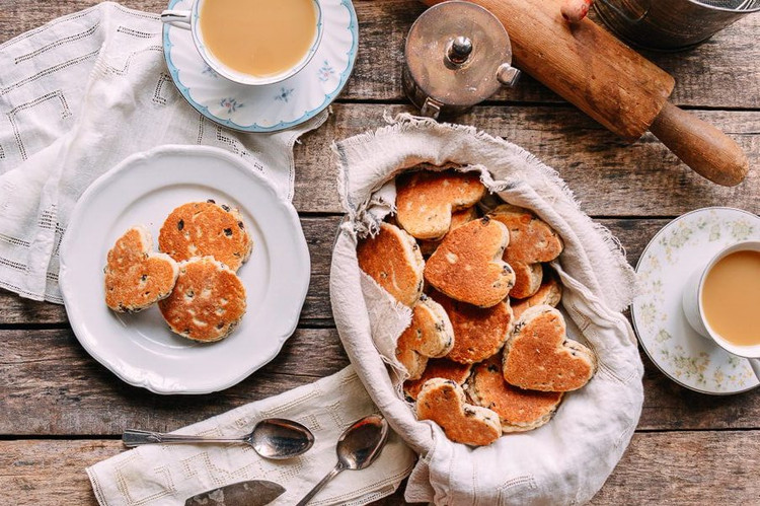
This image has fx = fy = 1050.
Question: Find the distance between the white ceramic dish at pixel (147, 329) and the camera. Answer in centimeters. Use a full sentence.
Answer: The camera is separated from the white ceramic dish at pixel (147, 329) by 81.1 centimeters.

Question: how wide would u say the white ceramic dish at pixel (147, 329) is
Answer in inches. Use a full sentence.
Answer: From the image, the width of the white ceramic dish at pixel (147, 329) is estimated at 7.5 inches.

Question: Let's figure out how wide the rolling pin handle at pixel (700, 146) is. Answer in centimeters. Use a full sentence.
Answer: Edge to edge, the rolling pin handle at pixel (700, 146) spans 3.6 centimeters.

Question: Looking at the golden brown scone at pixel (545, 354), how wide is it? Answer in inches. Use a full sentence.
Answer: The breadth of the golden brown scone at pixel (545, 354) is about 2.6 inches.

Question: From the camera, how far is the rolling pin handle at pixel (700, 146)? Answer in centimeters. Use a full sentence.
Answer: Measured from the camera, the rolling pin handle at pixel (700, 146) is 80.8 centimeters away.

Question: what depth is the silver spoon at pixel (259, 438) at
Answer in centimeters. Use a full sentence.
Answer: In this image, the depth of the silver spoon at pixel (259, 438) is roughly 81.4 centimeters.

